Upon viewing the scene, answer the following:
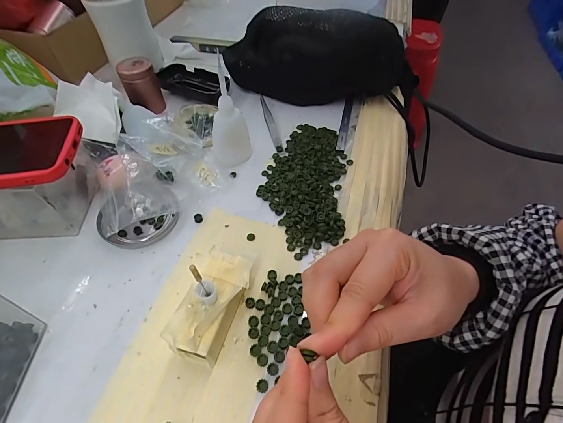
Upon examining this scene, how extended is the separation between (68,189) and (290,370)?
283mm

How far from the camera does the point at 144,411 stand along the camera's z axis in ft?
0.718

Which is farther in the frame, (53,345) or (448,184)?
(448,184)

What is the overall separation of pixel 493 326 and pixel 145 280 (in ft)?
0.928

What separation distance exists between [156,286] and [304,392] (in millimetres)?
184

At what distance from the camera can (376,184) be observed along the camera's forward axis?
0.344 meters

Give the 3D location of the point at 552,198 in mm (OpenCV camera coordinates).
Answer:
(1277, -60, 1443)

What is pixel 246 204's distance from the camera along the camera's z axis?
33.3 centimetres

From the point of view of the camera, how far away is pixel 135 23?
0.425 m

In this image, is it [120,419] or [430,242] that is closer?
[120,419]

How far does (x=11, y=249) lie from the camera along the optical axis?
0.987 feet

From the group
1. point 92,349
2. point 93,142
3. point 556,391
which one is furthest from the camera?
point 93,142

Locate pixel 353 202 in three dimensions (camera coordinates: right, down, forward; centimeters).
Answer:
(7.8, -1.0, 33.0)

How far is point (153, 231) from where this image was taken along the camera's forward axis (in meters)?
0.314

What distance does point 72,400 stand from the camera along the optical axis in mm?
222

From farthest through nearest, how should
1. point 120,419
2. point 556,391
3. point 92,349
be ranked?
point 92,349
point 120,419
point 556,391

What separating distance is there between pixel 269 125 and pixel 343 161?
113 mm

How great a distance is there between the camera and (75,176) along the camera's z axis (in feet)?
1.024

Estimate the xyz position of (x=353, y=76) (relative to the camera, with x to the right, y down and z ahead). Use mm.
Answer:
(99, -187, 424)

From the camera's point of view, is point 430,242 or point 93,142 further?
point 93,142

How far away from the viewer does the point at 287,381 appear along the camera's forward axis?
14.5 cm

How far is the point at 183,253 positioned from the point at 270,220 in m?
0.092

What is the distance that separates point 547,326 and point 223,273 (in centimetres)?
23.1
